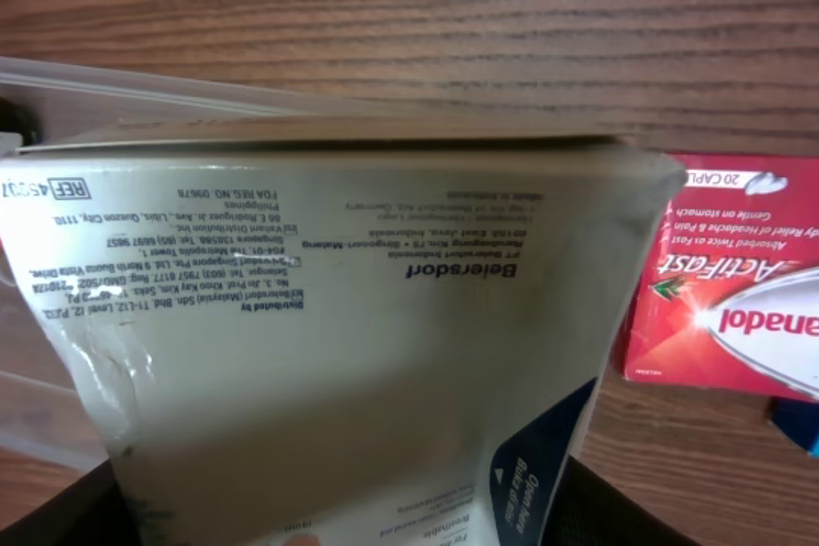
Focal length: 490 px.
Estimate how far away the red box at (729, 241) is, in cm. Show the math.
Actual span ≈ 8.6 cm
Edges: (725, 387), (732, 157)
Span in pixels = √((732 - 725)² + (387 - 157)²) = 230 px
Depth = focal length · actual span / span in pixels = 490 · 8.6 / 230 = 18.3 cm
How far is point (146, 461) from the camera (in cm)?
7.4
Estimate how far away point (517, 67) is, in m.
0.205
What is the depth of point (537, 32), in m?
0.200
